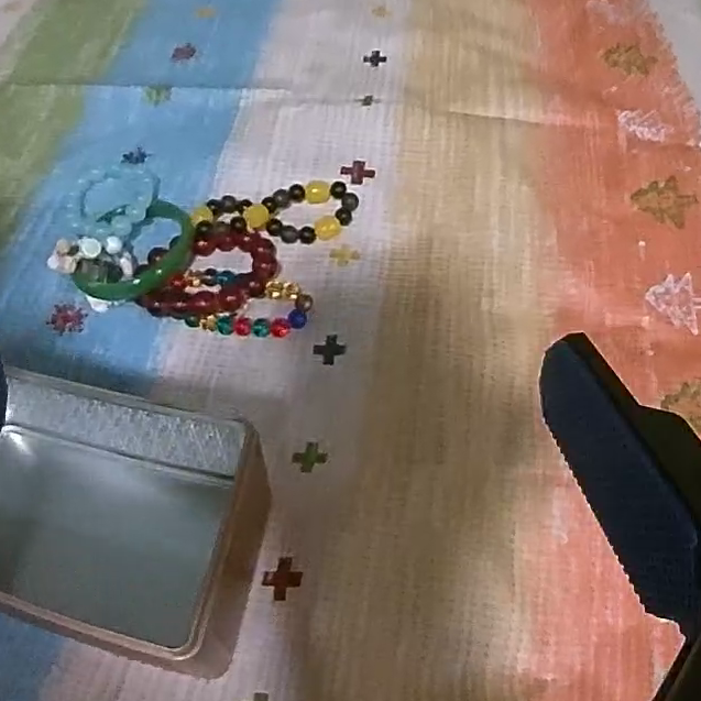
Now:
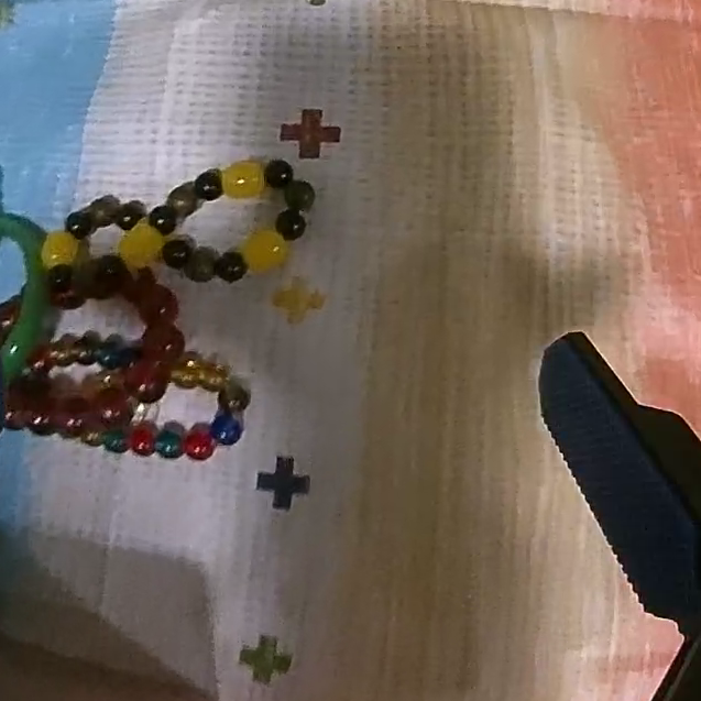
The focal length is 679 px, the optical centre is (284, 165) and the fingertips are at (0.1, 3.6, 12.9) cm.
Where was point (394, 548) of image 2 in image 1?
[395, 389]
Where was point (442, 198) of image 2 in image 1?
[431, 211]
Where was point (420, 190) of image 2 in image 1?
[419, 206]
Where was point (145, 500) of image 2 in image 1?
[240, 358]
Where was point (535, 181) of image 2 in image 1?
[487, 205]
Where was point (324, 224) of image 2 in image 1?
[362, 219]
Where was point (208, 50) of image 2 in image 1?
[299, 125]
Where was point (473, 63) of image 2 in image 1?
[454, 143]
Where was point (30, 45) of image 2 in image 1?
[181, 113]
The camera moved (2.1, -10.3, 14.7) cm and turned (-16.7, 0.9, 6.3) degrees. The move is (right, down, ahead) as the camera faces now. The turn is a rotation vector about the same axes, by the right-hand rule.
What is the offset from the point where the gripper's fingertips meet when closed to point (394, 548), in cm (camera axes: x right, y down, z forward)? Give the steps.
Match in image 1: (395, 389)
Lens distortion: too large to triangulate
Depth: about 17.1 cm
Right of the camera: about 3.2 cm
Down from the camera: about 11.0 cm
Offset = (right, down, depth) - fingertips = (3.2, 11.0, 17.1) - (0.1, 3.6, 12.9) = (3.1, 7.4, 4.2) cm
Between the fingers? no
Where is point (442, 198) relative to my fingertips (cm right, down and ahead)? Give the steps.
Match in image 1: (431, 211)
Lens distortion: small
Corrected for the turn = (431, 211) rotated by (16.7, -0.9, -6.3) degrees = (417, -5)
Disparity in y = -5 - 198 = -203 px
Pixels from centre = -5 - 165 = -170 px
Depth = (focal length * move down - pixels from centre * move ahead) / disparity = (679 * (-10.3) - (-170) * 14.7) / (-203) = (-6993.7 - (-2499)) / (-203) = -4494.7 / (-203) = 22.1 cm
Right of the camera: about 5.3 cm
Down from the camera: about 1.1 cm
Offset = (right, down, depth) - fingertips = (5.3, 1.1, 22.1) - (0.1, 3.6, 12.9) = (5.2, -2.5, 9.2) cm
Between the fingers? no
